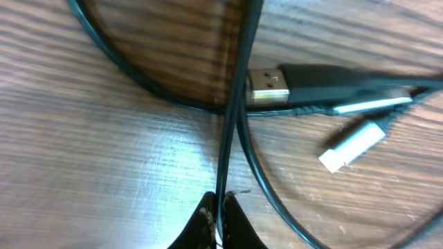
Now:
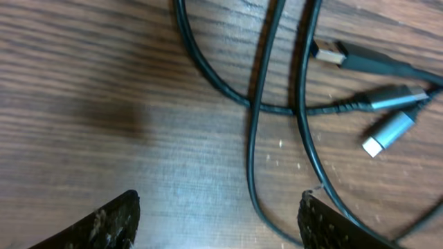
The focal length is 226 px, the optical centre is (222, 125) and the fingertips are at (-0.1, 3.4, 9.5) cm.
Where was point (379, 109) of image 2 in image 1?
[348, 113]
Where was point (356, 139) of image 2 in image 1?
[319, 145]
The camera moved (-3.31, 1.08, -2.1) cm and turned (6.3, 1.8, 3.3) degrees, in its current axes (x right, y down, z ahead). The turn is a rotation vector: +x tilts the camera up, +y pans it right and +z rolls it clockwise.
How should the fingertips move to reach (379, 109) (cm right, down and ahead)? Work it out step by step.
Same point in image 1: (348, 113)
Lens distortion: small
Corrected for the turn = (348, 113) rotated by (-6.3, -1.8, -3.3) degrees = (339, 131)
Shift in x = 339 - 379 = -40 px
Pixels from centre = 339 - 222 = 117 px
Depth = (focal length × move right - pixels from centre × move ahead) / shift = (226 × (-3.31) - 117 × (-2.1)) / (-40) = (-748.06 - (-245.7)) / (-40) = -502.36 / (-40) = 12.6 cm
Right of the camera = (x - centre x) × depth / focal length = (379 - 222) × 12.6 / 226 = 8.8 cm
Down from the camera = (y - centre y) × depth / focal length = (109 - 125) × 12.6 / 226 = -0.9 cm
From the fingertips = (right, down, depth) - fingertips = (8.8, -0.9, 12.6) - (-0.1, 3.4, 9.5) = (8.9, -4.3, 3.1) cm
Is that point where the fingertips would close? no
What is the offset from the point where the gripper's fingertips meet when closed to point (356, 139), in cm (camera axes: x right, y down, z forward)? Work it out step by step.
Same point in image 1: (319, 145)
Lens distortion: small
Corrected for the turn = (319, 145) rotated by (-6.3, -1.8, -3.3) degrees = (314, 164)
Shift in x = 314 - 356 = -42 px
Pixels from centre = 314 - 222 = 92 px
Depth = (focal length × move right - pixels from centre × move ahead) / shift = (226 × (-3.31) - 92 × (-2.1)) / (-42) = (-748.06 - (-193.2)) / (-42) = -554.86 / (-42) = 13.2 cm
Right of the camera = (x - centre x) × depth / focal length = (356 - 222) × 13.2 / 226 = 7.8 cm
Down from the camera = (y - centre y) × depth / focal length = (139 - 125) × 13.2 / 226 = 0.8 cm
From the fingertips = (right, down, depth) - fingertips = (7.8, 0.8, 13.2) - (-0.1, 3.4, 9.5) = (7.9, -2.6, 3.7) cm
Is that point where the fingertips would close? no
